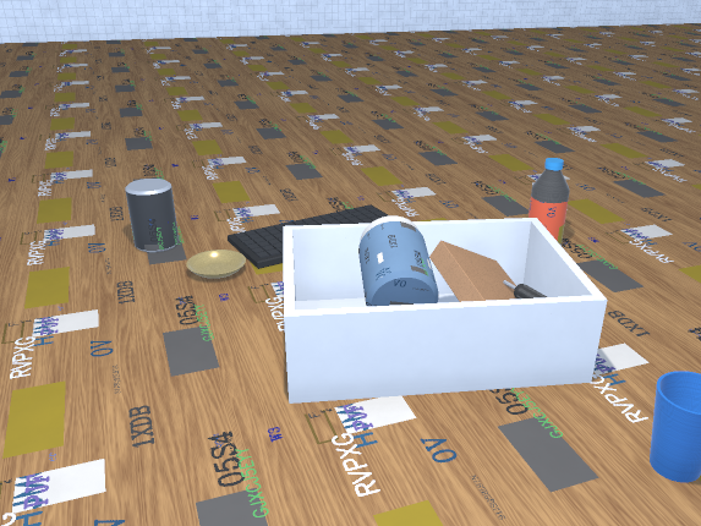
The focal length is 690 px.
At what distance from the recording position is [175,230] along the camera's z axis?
1219mm

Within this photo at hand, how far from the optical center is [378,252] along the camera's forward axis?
0.837m

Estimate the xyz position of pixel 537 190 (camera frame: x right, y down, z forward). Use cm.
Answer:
(31.9, -12.4, 115.8)

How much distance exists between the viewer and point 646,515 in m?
0.649

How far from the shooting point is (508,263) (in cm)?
104.6

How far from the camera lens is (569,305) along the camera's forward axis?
2.612ft

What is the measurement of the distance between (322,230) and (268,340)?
17.6 cm

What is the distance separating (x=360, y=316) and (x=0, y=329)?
53.4 cm

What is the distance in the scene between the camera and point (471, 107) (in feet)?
7.173

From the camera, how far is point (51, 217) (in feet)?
4.437

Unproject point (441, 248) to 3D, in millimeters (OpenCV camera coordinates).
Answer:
(126, -20, 952)

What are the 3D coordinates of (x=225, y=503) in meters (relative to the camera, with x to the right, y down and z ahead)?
(-0.123, 0.237, 0.678)

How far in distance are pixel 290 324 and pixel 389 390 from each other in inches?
5.98

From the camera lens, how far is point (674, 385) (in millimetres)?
706

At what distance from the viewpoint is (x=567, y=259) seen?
0.897 meters

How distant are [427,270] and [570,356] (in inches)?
8.23
